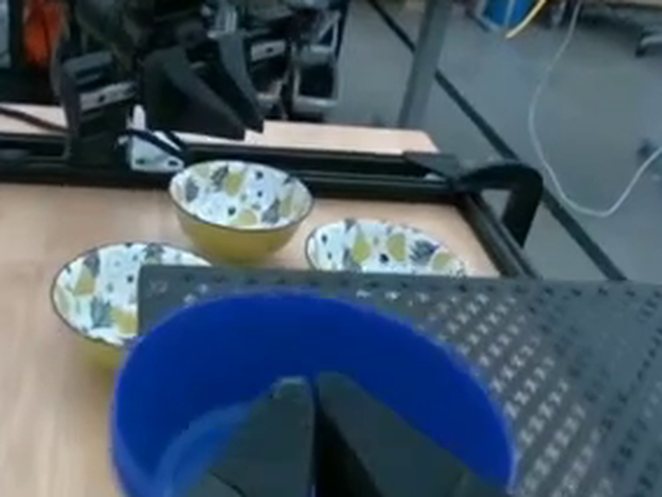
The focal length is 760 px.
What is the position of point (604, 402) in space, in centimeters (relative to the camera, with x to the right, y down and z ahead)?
(12.3, 7.0, 35.8)

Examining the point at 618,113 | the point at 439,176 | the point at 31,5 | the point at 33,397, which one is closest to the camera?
the point at 33,397

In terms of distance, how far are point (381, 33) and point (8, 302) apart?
4089 millimetres

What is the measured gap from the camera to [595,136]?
3.765 m

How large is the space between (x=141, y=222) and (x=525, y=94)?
12.203 feet

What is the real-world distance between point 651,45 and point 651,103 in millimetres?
1160

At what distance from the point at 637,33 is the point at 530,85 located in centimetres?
162.0

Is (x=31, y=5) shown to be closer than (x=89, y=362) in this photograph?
No

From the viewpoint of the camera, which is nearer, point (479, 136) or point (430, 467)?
point (430, 467)

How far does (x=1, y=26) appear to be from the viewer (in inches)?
122.97

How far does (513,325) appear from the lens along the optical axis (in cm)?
39.9

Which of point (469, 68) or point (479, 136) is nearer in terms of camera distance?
point (479, 136)

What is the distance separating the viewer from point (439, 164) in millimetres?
836

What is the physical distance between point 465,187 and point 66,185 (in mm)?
402

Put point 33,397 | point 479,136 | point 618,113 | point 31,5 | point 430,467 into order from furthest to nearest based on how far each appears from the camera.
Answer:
point 618,113 > point 479,136 > point 31,5 > point 33,397 > point 430,467

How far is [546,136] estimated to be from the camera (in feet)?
11.924

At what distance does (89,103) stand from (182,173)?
16.4cm

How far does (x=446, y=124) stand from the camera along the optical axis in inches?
139.62

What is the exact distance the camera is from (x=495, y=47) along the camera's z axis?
4843 mm

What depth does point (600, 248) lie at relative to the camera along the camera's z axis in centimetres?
281.7

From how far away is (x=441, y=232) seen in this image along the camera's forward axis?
75.8cm

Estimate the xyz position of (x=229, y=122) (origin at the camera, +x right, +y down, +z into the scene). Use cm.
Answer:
(-6.9, -8.4, 50.2)

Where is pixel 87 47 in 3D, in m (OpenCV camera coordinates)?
(-0.190, -0.157, 0.574)
